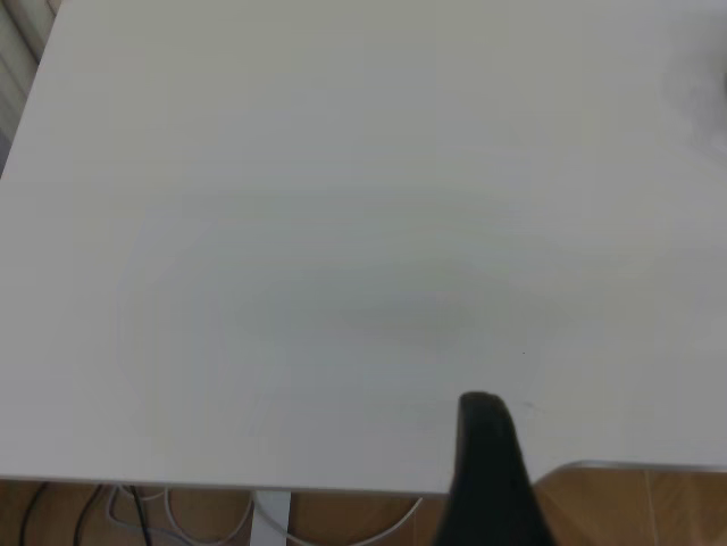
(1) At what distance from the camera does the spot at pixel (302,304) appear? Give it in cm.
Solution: Somewhere near 50.3 cm.
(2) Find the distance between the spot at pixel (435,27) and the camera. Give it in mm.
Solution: I'd estimate 616 mm.
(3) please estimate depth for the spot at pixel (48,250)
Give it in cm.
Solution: Its depth is about 52.7 cm.
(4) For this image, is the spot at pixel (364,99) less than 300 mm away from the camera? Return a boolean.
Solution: False
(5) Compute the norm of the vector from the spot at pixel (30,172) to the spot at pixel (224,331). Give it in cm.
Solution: I'd say 21.6 cm.
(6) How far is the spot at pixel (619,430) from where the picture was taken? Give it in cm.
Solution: 45.7 cm or so.
